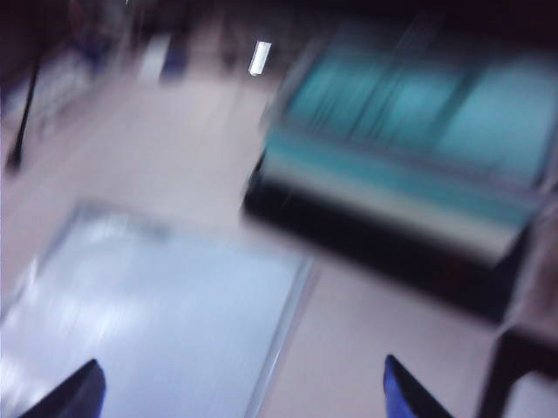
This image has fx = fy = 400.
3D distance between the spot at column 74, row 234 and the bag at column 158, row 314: 16.3 centimeters.
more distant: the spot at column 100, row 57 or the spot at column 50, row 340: The spot at column 100, row 57.
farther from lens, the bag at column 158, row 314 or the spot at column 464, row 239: The bag at column 158, row 314.
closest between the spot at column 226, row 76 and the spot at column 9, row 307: The spot at column 9, row 307.
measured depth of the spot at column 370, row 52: 39.8 centimeters.
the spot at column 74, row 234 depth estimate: 47.9 centimeters.
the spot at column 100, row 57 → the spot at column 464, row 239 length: 60.6 centimeters.
